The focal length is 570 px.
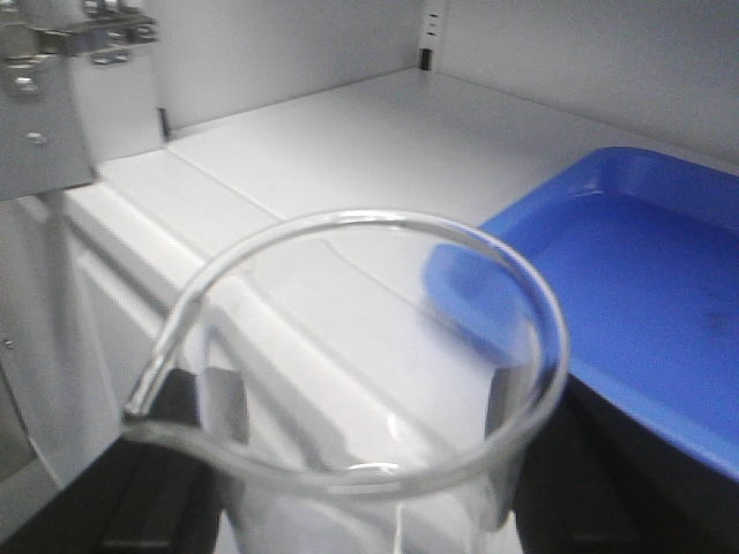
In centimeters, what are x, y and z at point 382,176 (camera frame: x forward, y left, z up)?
(44.7, -1.2, 6.5)

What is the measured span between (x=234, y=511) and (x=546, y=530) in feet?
0.16

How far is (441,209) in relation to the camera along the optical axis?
40.4cm

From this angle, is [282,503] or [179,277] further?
[179,277]

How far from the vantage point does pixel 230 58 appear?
494mm

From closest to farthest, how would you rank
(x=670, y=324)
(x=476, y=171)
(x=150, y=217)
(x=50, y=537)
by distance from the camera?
(x=50, y=537)
(x=670, y=324)
(x=150, y=217)
(x=476, y=171)

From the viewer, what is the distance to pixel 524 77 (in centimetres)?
61.2

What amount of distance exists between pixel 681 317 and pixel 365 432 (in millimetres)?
188

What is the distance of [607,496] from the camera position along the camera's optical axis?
0.08 meters

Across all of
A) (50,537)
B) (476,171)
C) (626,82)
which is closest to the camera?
(50,537)

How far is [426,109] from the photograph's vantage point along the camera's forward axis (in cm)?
57.7

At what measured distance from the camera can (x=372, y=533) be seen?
0.263ft

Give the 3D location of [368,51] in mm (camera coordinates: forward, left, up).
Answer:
(617, -1, 224)

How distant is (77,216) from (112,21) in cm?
13.5

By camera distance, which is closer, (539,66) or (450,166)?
(450,166)

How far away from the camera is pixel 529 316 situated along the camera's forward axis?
0.349ft

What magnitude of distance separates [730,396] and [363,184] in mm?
268

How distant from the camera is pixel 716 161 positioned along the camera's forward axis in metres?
0.51

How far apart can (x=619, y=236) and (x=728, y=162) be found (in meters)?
0.21

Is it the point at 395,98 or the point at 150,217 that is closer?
the point at 150,217

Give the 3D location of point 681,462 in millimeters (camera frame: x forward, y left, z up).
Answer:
(75, -41, -27)

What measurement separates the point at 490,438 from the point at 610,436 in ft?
0.06

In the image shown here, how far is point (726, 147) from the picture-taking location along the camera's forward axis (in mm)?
507
